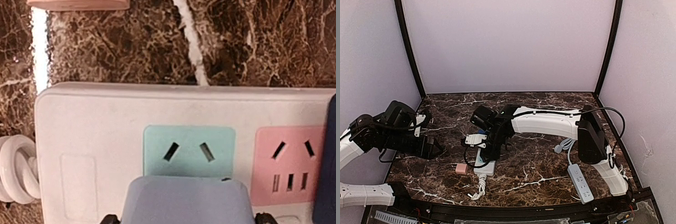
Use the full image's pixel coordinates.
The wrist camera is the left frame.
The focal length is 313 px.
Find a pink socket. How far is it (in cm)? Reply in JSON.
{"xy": [291, 157], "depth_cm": 11.5}
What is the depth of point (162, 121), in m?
0.110
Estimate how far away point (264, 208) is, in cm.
11.6
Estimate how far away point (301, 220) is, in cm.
11.7
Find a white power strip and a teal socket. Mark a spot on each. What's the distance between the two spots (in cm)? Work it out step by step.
White power strip: pixel (87, 135), depth ≈ 10.9 cm
Teal socket: pixel (189, 151), depth ≈ 11.1 cm
Offset across the image ≈ 3.7 cm
Depth offset = 11.1 − 10.9 = 0.2 cm
Total distance = √(offset across the image² + depth offset²) = √(3.7² + 0.2²) = 3.7 cm
